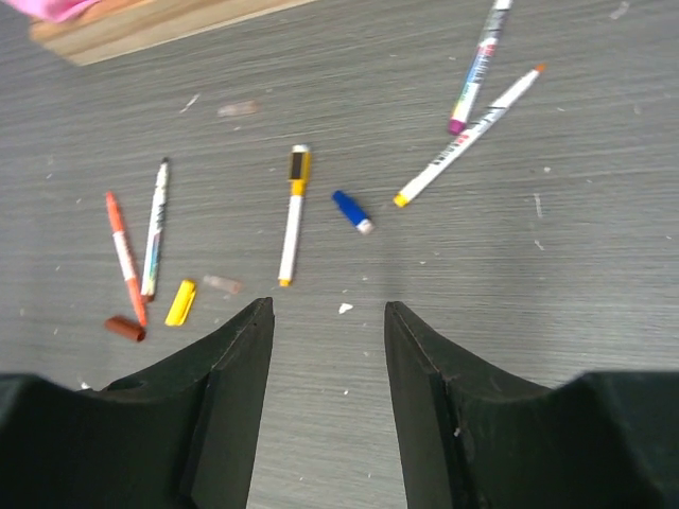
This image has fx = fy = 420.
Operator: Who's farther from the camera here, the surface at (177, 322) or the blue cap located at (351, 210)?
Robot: surface at (177, 322)
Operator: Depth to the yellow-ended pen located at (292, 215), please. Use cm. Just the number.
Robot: 33
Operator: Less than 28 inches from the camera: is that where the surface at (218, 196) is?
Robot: Yes.
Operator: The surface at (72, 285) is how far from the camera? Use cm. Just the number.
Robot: 42
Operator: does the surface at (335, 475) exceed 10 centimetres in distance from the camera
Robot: Yes.
